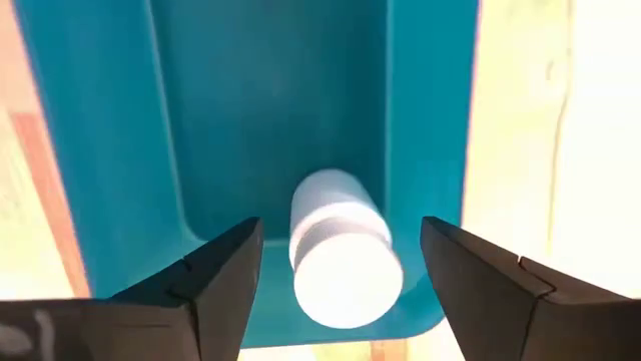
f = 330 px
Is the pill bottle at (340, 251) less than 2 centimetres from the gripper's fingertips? Yes
